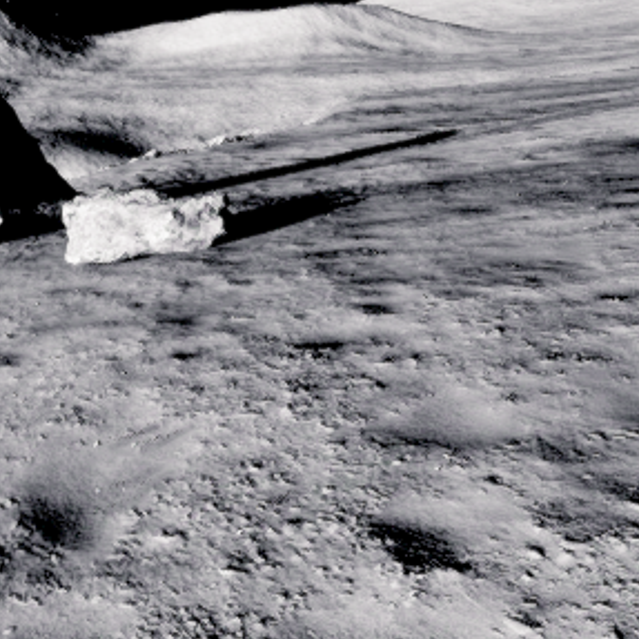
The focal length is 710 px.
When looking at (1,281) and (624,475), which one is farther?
(1,281)

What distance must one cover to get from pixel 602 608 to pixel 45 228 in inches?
805

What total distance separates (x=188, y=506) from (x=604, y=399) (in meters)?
2.91

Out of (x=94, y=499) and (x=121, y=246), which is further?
(x=121, y=246)

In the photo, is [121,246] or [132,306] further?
[121,246]

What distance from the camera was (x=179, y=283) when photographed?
1018cm

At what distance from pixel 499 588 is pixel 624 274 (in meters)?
4.97

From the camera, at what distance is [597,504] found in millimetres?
3813

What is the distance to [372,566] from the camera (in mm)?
3545

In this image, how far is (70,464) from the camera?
514 cm

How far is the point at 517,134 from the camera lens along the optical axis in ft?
78.4

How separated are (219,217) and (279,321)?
18.1 feet

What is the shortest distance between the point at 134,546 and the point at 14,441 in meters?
2.23

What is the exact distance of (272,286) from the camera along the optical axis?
30.2ft

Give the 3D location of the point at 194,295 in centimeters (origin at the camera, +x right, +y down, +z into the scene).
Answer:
(-165, -27, 937)

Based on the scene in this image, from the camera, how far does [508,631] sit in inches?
118

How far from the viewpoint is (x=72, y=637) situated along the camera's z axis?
3302 mm

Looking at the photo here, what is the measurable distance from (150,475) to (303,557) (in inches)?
62.1

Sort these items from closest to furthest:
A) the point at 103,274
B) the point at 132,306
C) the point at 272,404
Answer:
the point at 272,404 < the point at 132,306 < the point at 103,274

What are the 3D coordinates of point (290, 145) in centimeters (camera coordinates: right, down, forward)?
(-206, -1095, 4855)

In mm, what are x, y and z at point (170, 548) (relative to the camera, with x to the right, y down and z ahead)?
(-869, 1332, 3930)

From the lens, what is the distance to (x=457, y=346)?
626 cm

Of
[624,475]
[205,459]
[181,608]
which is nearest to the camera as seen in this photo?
[181,608]
